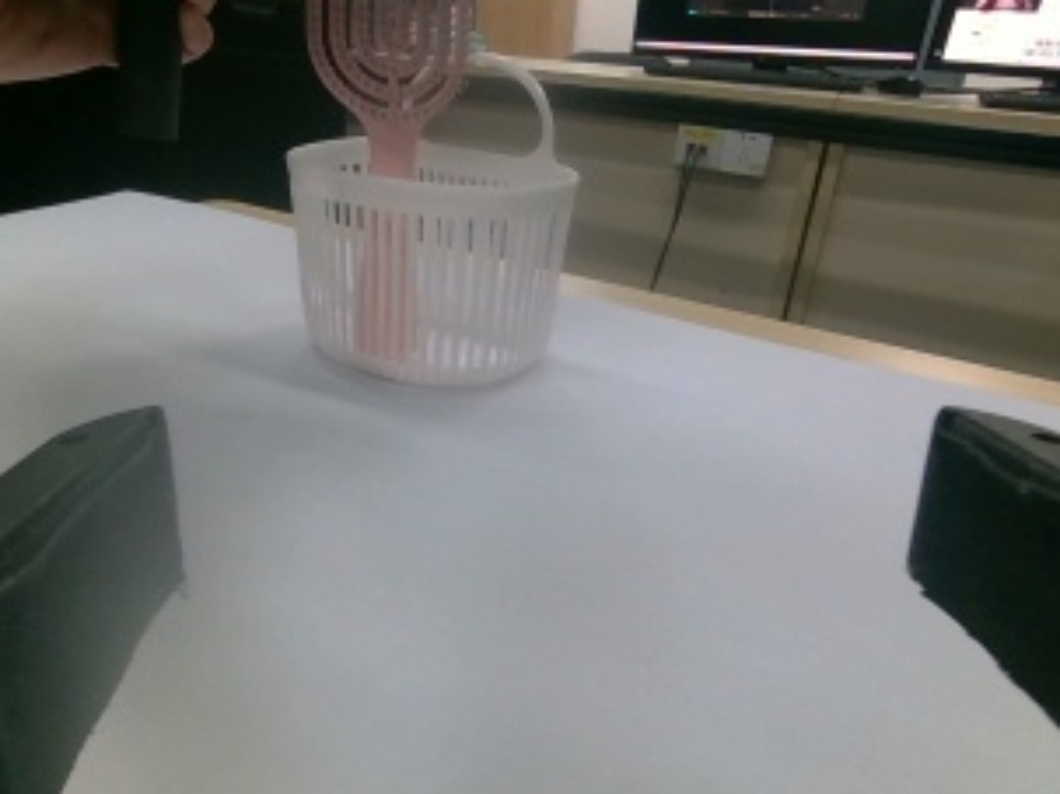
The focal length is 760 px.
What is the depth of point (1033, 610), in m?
0.072
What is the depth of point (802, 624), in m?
0.225
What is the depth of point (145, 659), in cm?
20.3
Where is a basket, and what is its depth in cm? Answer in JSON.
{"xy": [432, 250], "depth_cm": 31.8}
